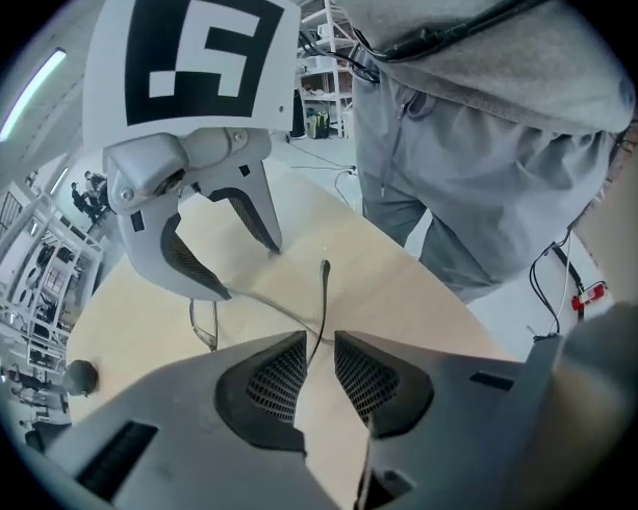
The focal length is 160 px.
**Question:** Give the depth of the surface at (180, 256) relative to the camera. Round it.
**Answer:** 11 cm

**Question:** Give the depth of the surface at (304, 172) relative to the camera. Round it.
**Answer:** 171 cm

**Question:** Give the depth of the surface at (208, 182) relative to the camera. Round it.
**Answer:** 9 cm

